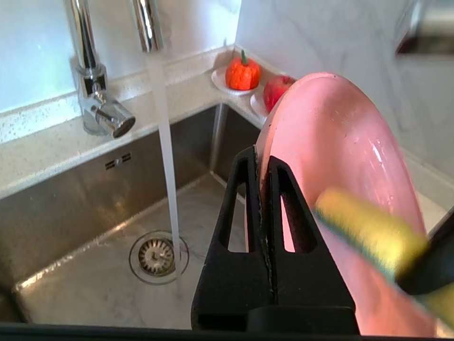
what's the real distance the drain strainer near (153,262) to the chrome tap near (109,119)
Answer in centimetres. Roughly is fine. 33 cm
Edge to edge, how wide is the small pumpkin near (243,71), in centimetres? Roughly is fine. 7 cm
Is the small pumpkin near (243,71) nearer the camera than the chrome tap near (109,119), or is it the reverse? The chrome tap
How far back from the lens is the plate near (218,76), in centimetres? Roughly is fine. 70 cm
